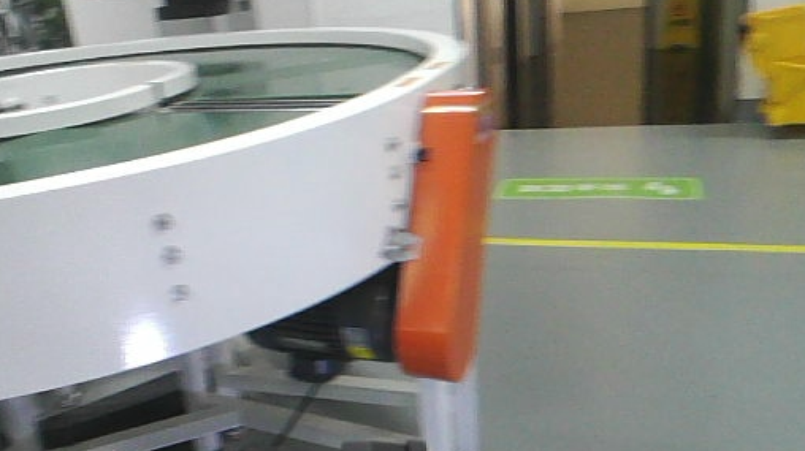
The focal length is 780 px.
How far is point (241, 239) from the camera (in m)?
0.929
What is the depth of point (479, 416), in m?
1.780
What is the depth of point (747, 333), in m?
1.966
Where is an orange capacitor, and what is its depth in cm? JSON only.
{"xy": [441, 282], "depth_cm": 110.1}
